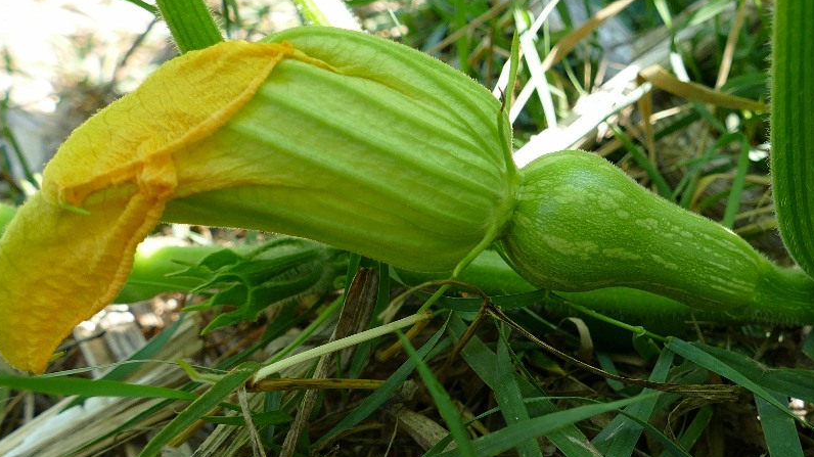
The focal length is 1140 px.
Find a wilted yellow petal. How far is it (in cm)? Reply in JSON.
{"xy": [109, 198], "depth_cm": 20.2}
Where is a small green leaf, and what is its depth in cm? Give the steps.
Pixel: (261, 278)
Edges: (190, 308), (333, 259)
Size in pixels = sqrt((333 - 190)^2 + (308 - 259)^2) = 151 px
Physical size ≈ 3.6 cm
Depth = focal length * physical size / size in pixels = 1140 * 3.6 / 151 = 27.2 cm
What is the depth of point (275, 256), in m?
0.273
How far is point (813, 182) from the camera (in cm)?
22.8
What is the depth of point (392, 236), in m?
0.219
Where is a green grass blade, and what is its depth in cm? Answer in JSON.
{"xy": [519, 435], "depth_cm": 22.6}
